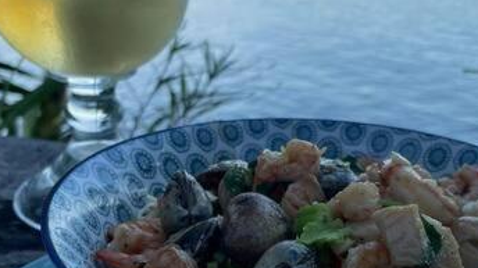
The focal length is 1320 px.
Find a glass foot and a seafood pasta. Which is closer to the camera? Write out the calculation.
Glass foot: at (49, 179), depth ≈ 66.5 cm
Seafood pasta: at (334, 264), depth ≈ 46.4 cm
Comparison: 46.4 < 66.5
Closer to the camera: seafood pasta
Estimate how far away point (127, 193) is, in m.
0.541
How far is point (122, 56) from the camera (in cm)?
67.6
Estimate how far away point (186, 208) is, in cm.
48.7
